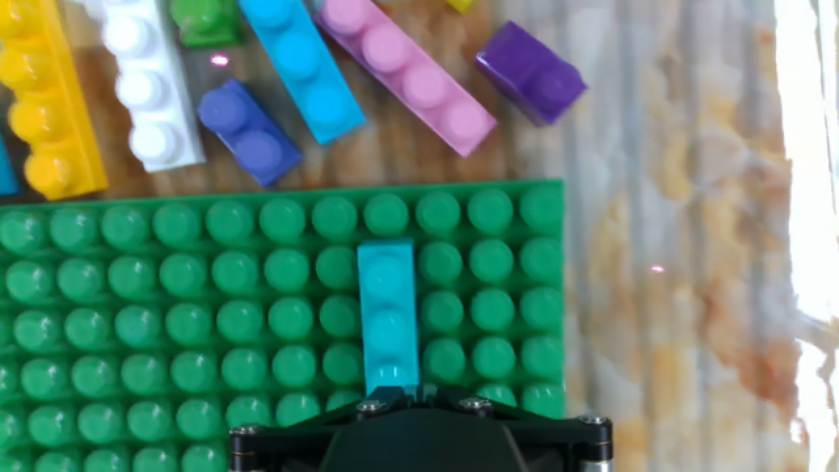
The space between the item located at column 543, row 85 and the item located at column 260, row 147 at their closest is 12.2 centimeters.
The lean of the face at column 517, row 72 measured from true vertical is 61 deg.
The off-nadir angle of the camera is 8 deg.
